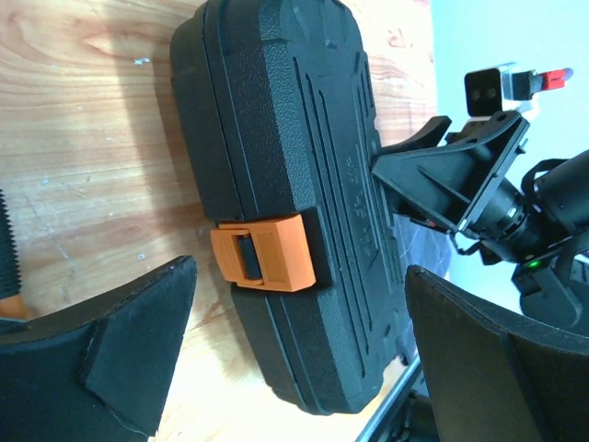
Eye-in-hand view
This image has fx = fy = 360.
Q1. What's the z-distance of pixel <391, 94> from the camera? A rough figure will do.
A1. 44 centimeters.

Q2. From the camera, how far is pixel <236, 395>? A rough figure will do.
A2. 24 centimeters.

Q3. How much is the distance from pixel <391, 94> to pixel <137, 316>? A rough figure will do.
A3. 42 centimeters.

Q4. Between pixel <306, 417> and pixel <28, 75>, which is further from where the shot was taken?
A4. Pixel <306, 417>.

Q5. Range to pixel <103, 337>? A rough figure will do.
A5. 8 centimeters.

